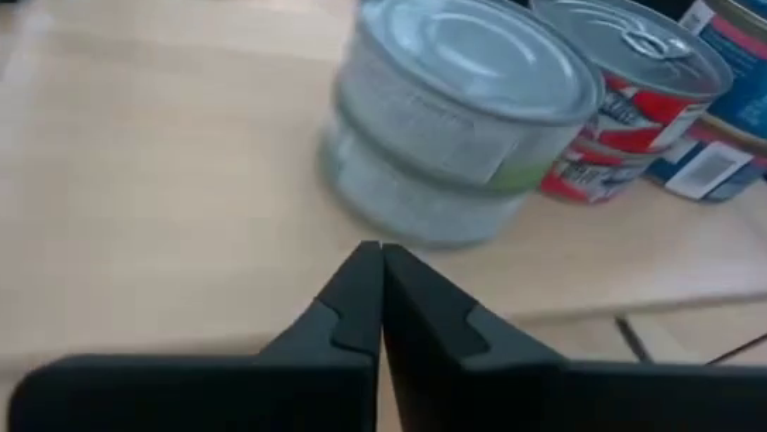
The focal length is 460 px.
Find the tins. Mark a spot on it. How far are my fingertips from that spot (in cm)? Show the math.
Where the fingertips would meet: at (384, 258), depth: about 10.9 cm
Tins: at (465, 108), depth: about 13.1 cm
Forward = object depth - fingertip depth = 13.1 - 10.9 = 2.2 cm
Right of the fingertips: about 2.6 cm
Down from the fingertips: about -4.0 cm
Straight-line distance = sqrt(forward^2 + right^2 + down^2) = sqrt(2.2^2 + 2.6^2 + (-4.0)^2) = 5.3 cm
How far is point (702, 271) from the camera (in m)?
0.200
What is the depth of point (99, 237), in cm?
13.5
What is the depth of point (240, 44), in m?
0.216
